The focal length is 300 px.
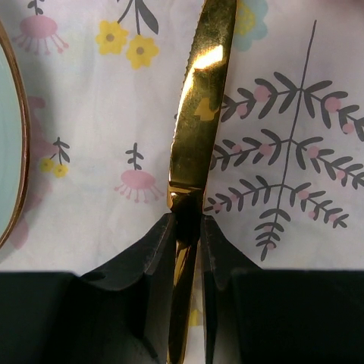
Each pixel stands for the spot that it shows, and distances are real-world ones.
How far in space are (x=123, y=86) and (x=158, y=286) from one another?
0.305 feet

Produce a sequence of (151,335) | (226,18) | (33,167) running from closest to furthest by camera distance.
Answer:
(151,335) → (226,18) → (33,167)

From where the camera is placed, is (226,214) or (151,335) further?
(226,214)

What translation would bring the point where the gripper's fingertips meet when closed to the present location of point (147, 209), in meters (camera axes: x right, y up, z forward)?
(-0.021, 0.005, 0.003)

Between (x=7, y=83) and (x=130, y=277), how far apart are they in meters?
0.10

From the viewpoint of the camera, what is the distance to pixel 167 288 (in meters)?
0.11

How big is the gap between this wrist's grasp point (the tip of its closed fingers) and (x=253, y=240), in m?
0.04

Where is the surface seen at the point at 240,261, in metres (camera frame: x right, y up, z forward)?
(0.017, -0.023, 0.084)

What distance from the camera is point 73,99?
0.461ft

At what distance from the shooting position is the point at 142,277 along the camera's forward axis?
7.0cm

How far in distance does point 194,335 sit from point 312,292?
161 millimetres

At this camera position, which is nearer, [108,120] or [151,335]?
[151,335]

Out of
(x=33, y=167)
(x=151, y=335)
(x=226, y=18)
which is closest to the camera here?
(x=151, y=335)

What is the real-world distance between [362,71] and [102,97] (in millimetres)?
122

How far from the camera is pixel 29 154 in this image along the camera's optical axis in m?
0.14

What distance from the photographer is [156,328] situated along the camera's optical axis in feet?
0.27

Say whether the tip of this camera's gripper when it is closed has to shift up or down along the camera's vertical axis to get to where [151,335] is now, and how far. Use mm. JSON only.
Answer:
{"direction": "down", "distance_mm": 20}

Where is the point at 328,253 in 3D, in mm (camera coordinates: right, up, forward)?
(80, -39, 155)

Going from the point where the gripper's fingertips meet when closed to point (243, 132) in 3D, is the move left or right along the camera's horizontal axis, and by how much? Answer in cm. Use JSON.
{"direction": "right", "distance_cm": 2.6}

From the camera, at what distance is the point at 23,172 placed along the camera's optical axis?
0.14 m

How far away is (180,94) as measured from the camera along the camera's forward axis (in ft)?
0.45

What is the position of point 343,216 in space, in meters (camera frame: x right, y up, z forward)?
(0.085, -0.018, 0.150)

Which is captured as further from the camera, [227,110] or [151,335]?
[227,110]

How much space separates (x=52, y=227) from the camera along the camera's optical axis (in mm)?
156

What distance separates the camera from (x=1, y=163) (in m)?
0.14

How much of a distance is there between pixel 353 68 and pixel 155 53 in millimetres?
92

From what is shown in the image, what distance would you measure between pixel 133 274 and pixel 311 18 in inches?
5.15
